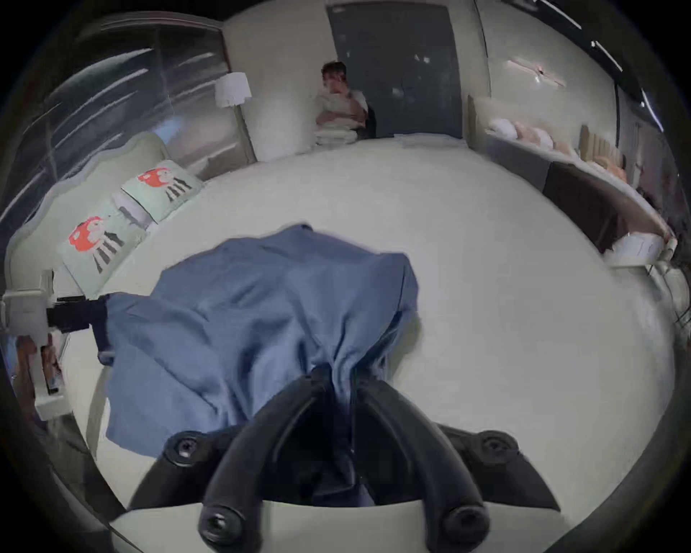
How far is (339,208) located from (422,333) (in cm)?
26.9

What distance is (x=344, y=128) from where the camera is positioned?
49.11 inches

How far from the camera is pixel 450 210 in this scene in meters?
0.307

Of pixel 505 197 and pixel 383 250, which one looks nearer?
pixel 383 250

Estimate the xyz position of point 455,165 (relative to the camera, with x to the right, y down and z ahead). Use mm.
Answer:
(330, -337, 496)

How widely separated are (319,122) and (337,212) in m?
1.464

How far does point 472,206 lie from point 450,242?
13.5cm

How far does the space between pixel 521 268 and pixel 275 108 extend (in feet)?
9.465

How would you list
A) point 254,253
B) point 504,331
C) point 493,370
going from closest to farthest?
point 493,370 < point 504,331 < point 254,253

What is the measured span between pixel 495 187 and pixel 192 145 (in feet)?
7.556

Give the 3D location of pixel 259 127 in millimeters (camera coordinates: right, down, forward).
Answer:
(-1118, -1939, 2037)

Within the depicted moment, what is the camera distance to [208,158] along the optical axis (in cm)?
155.5

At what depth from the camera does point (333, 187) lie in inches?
17.57

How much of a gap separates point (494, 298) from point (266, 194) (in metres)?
0.567

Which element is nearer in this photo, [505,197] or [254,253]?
[254,253]

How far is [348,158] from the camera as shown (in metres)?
0.658

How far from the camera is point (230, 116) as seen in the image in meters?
1.714

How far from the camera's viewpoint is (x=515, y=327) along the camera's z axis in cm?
15.0

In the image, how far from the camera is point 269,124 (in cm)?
200.9

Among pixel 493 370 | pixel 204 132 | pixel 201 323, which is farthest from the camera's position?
pixel 204 132

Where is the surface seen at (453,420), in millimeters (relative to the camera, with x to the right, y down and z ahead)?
(79, 105, 112)

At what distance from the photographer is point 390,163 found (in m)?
0.545
